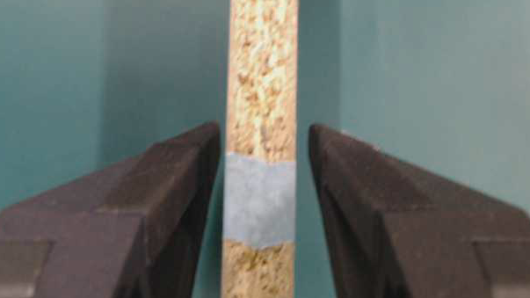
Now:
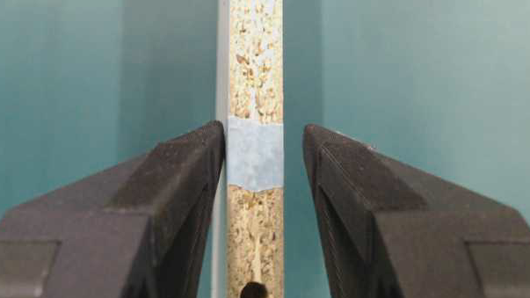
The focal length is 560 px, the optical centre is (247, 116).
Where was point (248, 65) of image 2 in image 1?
[252, 87]
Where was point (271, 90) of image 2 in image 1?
[280, 119]
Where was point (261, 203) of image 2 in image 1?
[265, 263]
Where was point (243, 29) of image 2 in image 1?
[247, 42]
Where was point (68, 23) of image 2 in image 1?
[41, 21]
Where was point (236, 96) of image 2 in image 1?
[237, 127]
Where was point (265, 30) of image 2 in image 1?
[275, 42]
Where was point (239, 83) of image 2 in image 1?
[240, 110]
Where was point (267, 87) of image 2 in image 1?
[276, 115]
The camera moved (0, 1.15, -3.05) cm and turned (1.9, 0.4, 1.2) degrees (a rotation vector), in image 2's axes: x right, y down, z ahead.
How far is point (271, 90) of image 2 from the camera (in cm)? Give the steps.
In image 1: (280, 119)
Lens distortion: small
Corrected for the turn = (280, 119) rotated by (-1.9, -0.4, -1.2) degrees = (276, 137)
Parallax in y = 137 - 90 = 47 px
Pixels from centre = 137 - 116 = 21 px
Depth = (focal length * move down - pixels from centre * move ahead) / parallax = (560 * 1.15 - 21 * (-3.05)) / 47 = (644 - (-64.05)) / 47 = 708.05 / 47 = 15.1 cm
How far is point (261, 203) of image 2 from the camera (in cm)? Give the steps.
In image 1: (265, 263)
Lens distortion: small
Corrected for the turn = (265, 263) rotated by (-1.9, -0.4, -1.2) degrees = (265, 283)
Parallax in y = 283 - 203 = 80 px
Pixels from centre = 283 - 116 = 167 px
Depth = (focal length * move down - pixels from centre * move ahead) / parallax = (560 * 1.15 - 167 * (-3.05)) / 80 = (644 - (-509.35)) / 80 = 1153.35 / 80 = 14.4 cm
